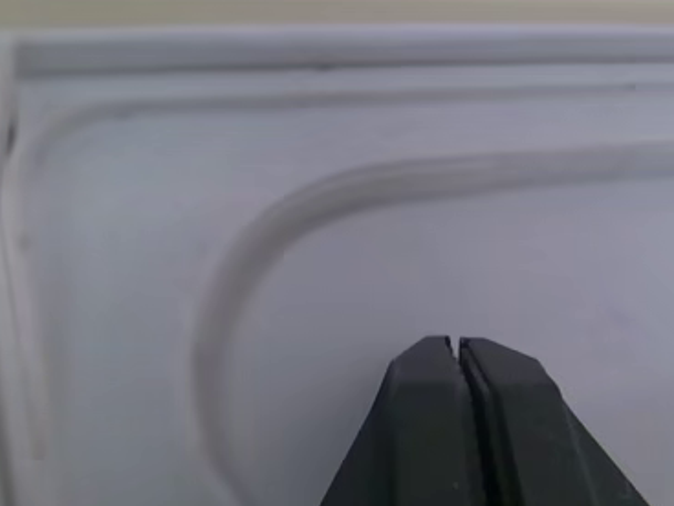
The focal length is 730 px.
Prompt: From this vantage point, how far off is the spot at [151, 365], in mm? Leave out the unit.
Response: 89

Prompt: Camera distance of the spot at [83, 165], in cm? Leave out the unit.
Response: 9.8

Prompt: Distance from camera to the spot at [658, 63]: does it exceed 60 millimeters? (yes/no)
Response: Yes.

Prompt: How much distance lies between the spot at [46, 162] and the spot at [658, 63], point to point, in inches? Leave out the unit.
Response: 4.1

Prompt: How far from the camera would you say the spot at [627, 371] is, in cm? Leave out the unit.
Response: 10.7

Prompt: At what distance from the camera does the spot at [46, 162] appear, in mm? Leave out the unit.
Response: 97

